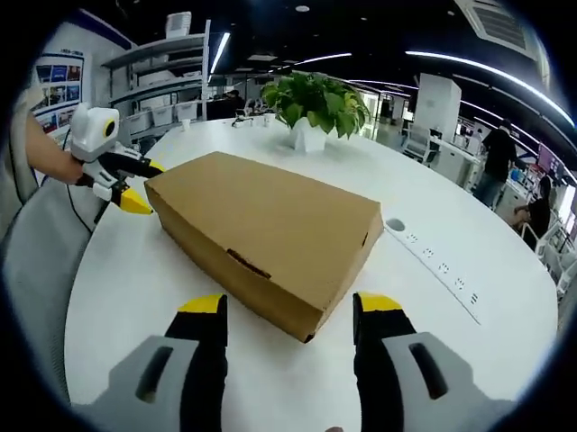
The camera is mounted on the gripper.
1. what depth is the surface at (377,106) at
about 196.6 in
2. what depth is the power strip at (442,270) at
about 8.8 in
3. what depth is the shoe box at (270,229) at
about 5.9 in
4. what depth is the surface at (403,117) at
about 175.2 in
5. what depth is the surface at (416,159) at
about 99.5 in
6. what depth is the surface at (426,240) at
about 11.2 in
